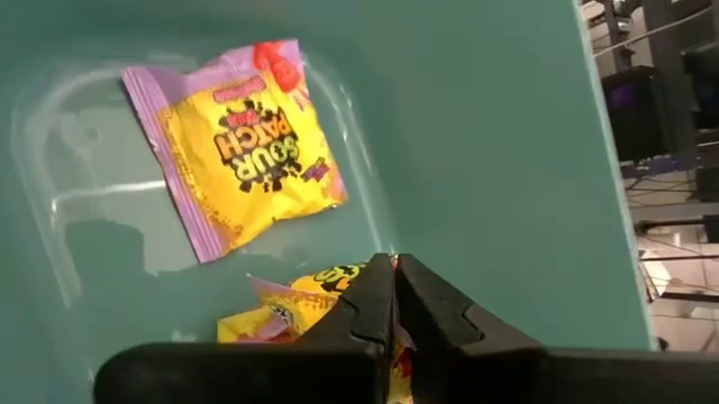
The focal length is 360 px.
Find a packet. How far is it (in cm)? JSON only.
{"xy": [228, 116], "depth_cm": 15.4}
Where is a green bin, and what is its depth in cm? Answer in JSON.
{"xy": [455, 89], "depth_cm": 16.4}
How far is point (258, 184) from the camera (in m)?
0.160
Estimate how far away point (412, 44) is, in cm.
16.4
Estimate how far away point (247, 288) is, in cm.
16.7
